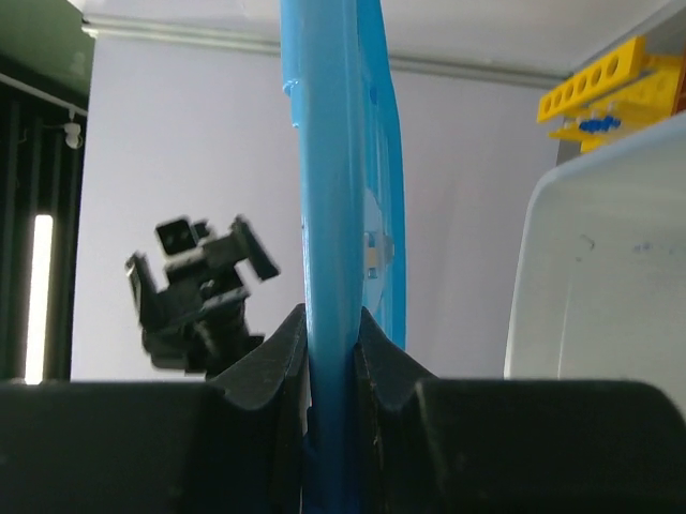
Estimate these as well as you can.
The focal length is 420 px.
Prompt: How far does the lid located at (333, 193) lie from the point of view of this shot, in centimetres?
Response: around 10.0 cm

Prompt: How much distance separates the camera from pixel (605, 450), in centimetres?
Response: around 3.1 cm

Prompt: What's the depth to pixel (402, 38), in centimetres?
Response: around 75.6 cm

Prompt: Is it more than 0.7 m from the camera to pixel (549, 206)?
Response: no

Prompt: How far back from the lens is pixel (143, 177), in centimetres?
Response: around 83.0 cm

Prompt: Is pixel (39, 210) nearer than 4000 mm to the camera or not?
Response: yes

